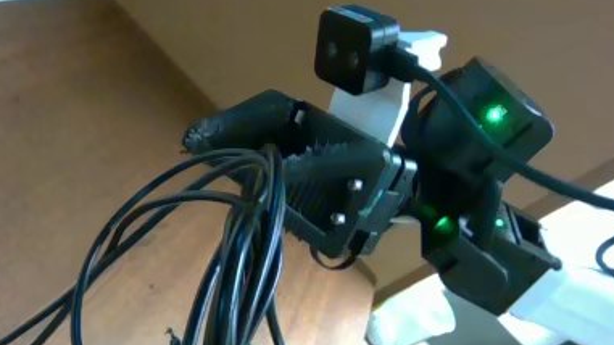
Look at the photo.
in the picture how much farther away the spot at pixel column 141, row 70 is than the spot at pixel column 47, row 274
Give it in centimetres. Close to 39.6 centimeters.
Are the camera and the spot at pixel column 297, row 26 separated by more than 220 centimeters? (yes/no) No
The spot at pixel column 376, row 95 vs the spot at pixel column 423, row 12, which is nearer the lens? Going with the spot at pixel column 376, row 95.
